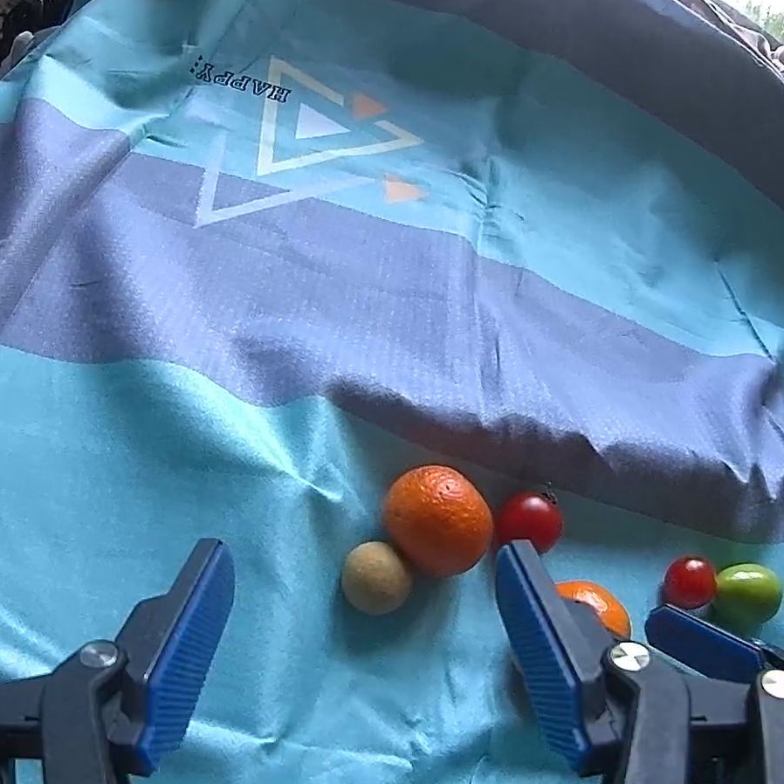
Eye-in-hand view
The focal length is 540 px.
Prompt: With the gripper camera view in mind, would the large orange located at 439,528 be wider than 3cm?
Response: Yes.

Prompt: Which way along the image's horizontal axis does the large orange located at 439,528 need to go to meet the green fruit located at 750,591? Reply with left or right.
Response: Right.

